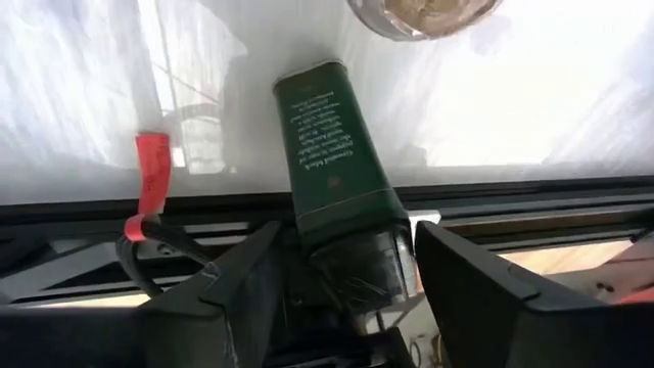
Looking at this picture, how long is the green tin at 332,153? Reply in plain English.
Physically, the green tin at 332,153 is about 92 millimetres in length.
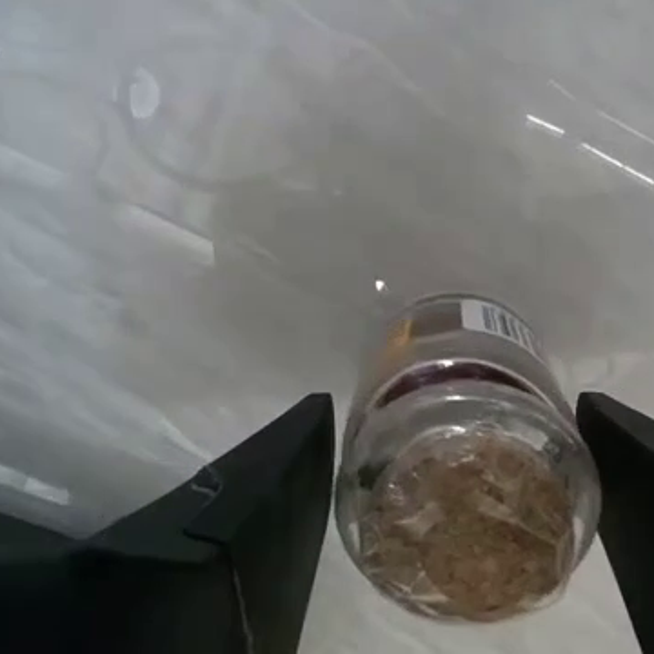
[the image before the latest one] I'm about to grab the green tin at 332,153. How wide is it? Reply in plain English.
To fit around the green tin at 332,153, the fingers should spread 28 millimetres.
